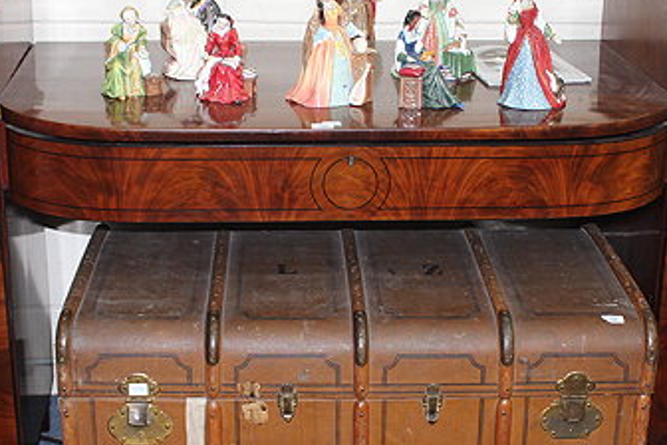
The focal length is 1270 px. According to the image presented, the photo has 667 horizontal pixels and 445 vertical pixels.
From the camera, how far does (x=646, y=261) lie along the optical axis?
2.79m

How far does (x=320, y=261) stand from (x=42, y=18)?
0.97 metres

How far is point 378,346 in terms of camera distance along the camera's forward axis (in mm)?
2427

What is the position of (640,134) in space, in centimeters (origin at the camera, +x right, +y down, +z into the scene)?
(59, -17, 246)

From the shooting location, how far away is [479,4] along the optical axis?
3.13 metres

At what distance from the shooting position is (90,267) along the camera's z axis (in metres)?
2.68

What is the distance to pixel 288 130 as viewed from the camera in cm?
234

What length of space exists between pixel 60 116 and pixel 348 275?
2.20ft

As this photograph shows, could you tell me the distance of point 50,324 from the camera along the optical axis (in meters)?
3.26

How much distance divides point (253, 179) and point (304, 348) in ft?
1.10

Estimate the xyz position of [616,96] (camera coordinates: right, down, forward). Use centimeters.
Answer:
(58, -26, 259)

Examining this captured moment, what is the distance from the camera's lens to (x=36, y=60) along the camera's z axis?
112 inches

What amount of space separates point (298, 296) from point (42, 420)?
93cm

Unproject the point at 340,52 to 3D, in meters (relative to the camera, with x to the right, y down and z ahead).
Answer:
(0.01, -0.33, 2.48)

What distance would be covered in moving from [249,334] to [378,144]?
44 cm

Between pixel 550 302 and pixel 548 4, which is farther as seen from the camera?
pixel 548 4

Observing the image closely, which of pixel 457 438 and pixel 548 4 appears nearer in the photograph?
pixel 457 438

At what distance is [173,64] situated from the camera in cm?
268

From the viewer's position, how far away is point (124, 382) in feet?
7.98

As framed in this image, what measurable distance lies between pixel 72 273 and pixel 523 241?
122 centimetres

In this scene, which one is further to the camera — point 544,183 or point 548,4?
point 548,4
